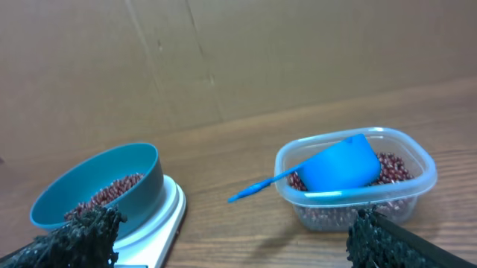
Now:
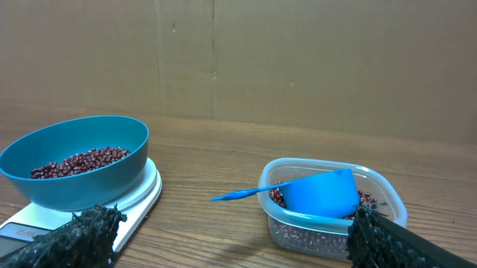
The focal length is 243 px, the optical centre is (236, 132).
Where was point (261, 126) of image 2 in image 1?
[271, 116]
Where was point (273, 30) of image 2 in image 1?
[255, 17]
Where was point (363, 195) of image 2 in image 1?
[386, 156]
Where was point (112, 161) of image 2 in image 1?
[131, 187]
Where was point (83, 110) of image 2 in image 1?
[102, 147]
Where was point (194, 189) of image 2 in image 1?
[218, 194]
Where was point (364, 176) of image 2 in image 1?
[381, 137]
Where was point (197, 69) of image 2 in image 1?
[193, 78]
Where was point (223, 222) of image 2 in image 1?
[252, 219]
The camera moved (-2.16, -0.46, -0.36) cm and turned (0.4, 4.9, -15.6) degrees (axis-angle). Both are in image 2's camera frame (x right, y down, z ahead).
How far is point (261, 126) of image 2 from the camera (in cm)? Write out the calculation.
In image 1: (271, 116)
Lens distortion: small
Corrected for the turn = (271, 116) rotated by (-0.4, -4.9, 15.6) degrees = (253, 125)
Disparity in x = 253 - 261 = -8 px, too small to triangulate
Depth by eye ≈ 61.1 cm
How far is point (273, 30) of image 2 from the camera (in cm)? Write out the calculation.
In image 1: (255, 17)
Lens distortion: small
Corrected for the turn = (255, 17) rotated by (-0.4, -4.9, 15.6) degrees = (264, 26)
Disparity in x = 264 - 273 = -9 px, too small to triangulate
Depth by eye ≈ 53.7 cm
